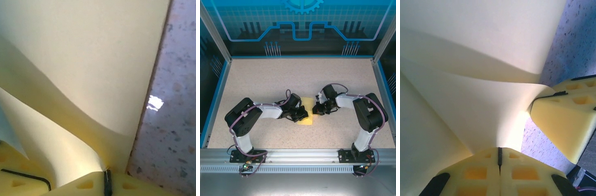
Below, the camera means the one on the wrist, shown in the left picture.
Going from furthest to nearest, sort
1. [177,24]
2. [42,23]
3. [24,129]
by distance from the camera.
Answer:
[24,129], [42,23], [177,24]

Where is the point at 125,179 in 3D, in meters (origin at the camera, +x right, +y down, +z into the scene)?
(0.009, 0.026, 0.083)

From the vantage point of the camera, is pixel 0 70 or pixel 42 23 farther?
pixel 0 70

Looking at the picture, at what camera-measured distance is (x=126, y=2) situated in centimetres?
7.0

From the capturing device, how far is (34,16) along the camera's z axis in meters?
0.098

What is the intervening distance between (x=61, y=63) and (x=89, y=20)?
0.022 meters

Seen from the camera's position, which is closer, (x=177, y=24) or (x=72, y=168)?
(x=177, y=24)

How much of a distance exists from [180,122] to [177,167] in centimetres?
1.5

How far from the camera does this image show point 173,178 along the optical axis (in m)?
0.080

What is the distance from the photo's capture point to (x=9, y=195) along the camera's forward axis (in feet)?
0.331

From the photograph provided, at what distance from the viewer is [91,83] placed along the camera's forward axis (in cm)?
8.9

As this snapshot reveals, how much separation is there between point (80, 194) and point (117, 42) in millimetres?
45

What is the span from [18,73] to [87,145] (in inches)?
1.79

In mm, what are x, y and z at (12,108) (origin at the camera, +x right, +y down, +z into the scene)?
(-39, 5, 119)

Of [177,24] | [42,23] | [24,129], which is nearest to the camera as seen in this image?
[177,24]

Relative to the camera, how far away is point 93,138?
3.75 inches

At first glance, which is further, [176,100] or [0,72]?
[0,72]

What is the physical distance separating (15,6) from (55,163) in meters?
0.069

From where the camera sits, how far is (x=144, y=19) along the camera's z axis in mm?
68

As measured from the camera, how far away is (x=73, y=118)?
0.099 metres

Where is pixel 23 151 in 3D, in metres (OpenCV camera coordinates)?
(-0.042, 0.030, 0.146)

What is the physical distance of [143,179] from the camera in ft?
0.290
